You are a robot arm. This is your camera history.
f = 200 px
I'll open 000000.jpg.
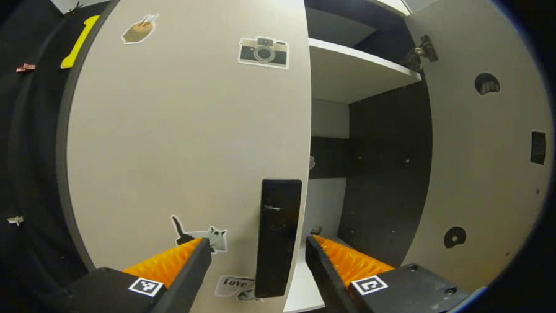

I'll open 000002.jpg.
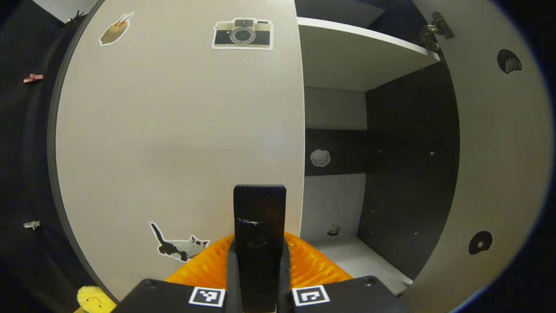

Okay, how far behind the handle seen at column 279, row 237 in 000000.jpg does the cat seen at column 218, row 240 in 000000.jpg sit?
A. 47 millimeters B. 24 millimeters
B

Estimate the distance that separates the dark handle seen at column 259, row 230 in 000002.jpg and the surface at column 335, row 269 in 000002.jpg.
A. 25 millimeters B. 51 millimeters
B

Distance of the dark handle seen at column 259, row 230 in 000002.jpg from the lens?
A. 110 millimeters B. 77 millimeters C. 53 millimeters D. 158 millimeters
A

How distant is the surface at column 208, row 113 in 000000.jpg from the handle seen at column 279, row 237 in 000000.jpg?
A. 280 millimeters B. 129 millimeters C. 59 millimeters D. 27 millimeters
B

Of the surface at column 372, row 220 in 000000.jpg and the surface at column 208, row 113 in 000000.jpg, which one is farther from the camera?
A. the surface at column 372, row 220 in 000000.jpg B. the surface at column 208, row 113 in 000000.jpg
A

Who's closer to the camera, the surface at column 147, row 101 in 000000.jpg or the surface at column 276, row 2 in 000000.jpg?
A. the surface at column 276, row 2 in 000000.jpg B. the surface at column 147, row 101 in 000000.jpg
B

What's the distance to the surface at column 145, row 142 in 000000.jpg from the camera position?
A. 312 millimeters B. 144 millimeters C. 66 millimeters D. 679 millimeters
B

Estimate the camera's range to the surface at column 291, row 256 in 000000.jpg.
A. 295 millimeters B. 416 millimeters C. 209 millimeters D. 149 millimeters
D

